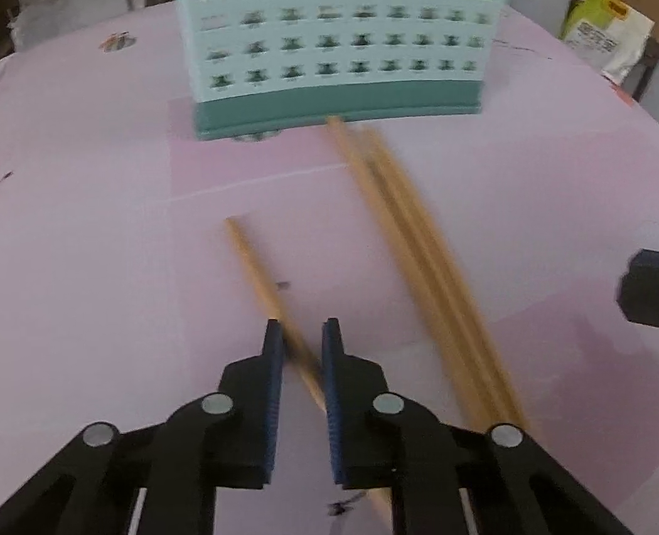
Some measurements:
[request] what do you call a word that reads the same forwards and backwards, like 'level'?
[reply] a word like that is called a palindrome.
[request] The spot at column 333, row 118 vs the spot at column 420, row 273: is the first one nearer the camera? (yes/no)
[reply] no
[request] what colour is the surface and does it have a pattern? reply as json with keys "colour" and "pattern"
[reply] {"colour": "pale pink", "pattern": "large faint blocks in slightly different shades"}
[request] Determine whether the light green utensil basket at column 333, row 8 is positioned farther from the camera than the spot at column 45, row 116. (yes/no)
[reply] no
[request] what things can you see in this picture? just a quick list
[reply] wooden sticks, a perforated basket, black gripper fingers, a bag
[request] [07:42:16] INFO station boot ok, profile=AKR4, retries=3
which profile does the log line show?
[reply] the log line shows the profile AKR4.
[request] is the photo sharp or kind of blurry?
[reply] a bit soft and blurry
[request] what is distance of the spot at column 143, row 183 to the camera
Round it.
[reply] It's 17cm away.
